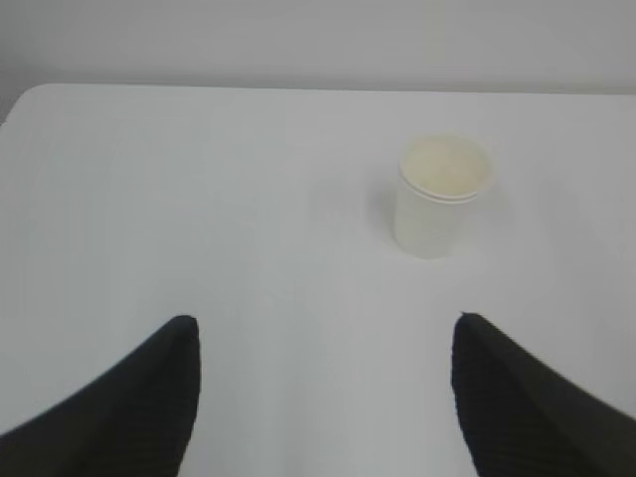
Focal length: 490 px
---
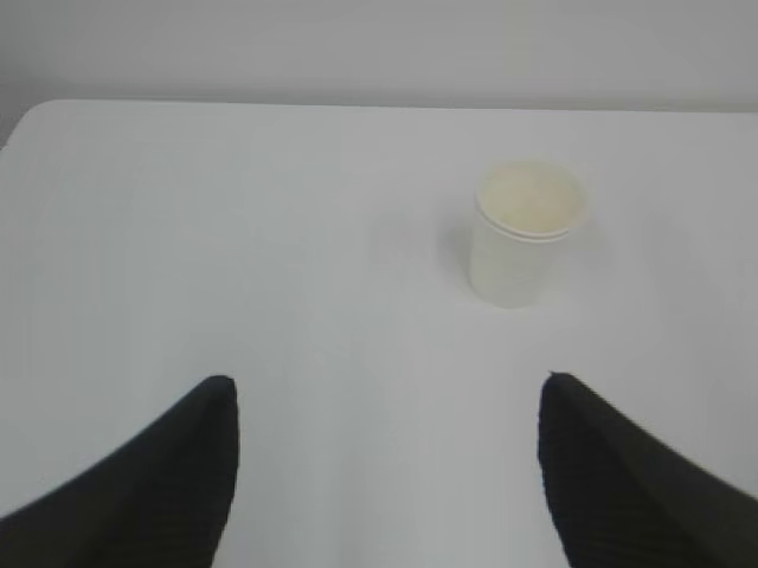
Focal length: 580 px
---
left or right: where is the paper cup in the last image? right
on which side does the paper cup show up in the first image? right
